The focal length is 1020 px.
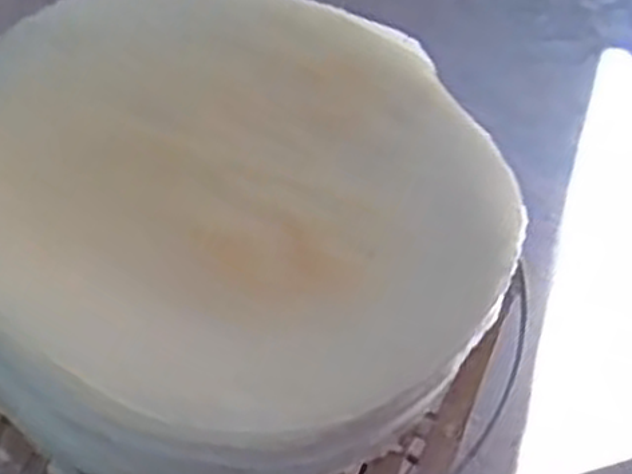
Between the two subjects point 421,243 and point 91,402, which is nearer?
point 91,402

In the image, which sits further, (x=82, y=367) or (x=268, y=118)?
(x=268, y=118)

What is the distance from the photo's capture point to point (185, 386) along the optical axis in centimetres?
59.0

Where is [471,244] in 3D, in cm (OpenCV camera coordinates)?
(10.5, 0.5, 68.9)

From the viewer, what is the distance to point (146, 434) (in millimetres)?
586

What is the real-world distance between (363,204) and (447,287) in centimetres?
8.2

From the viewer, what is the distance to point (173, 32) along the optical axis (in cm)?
76.6

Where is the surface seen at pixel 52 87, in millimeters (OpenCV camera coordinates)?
(-184, -105, 708)

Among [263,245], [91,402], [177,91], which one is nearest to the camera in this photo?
[91,402]

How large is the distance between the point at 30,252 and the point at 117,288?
0.193 feet

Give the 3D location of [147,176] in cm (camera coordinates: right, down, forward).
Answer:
(-11.4, -4.1, 68.7)

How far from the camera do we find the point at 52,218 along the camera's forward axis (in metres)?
0.642

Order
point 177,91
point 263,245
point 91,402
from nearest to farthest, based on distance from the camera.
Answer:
1. point 91,402
2. point 263,245
3. point 177,91

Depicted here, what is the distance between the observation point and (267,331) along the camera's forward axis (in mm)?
617

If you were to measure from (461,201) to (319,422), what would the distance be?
0.686ft

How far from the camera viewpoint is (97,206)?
65.9 centimetres

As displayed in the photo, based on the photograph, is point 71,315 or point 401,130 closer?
point 71,315

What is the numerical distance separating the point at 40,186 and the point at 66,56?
11.9 centimetres

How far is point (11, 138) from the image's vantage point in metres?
0.675

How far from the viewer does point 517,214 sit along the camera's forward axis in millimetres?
715

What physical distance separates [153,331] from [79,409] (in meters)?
0.062

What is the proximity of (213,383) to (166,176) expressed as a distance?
165 millimetres

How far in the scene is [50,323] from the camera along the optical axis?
596 mm
